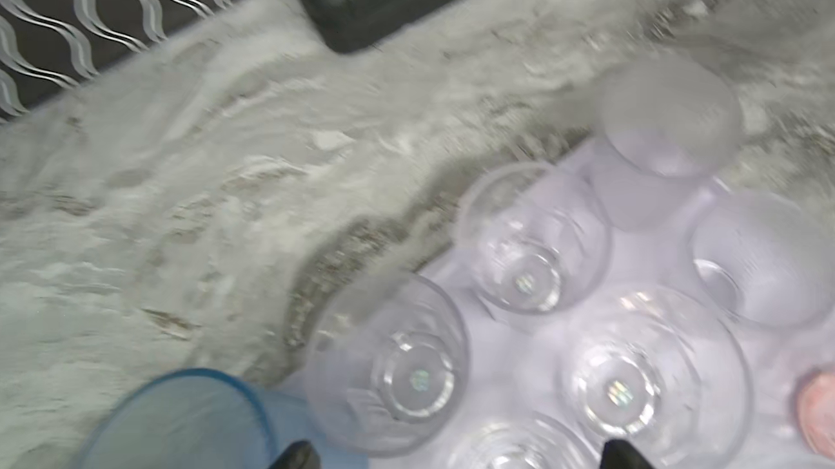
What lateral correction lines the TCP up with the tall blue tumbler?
Left by 12.3 centimetres.
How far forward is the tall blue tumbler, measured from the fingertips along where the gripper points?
4.7 centimetres.
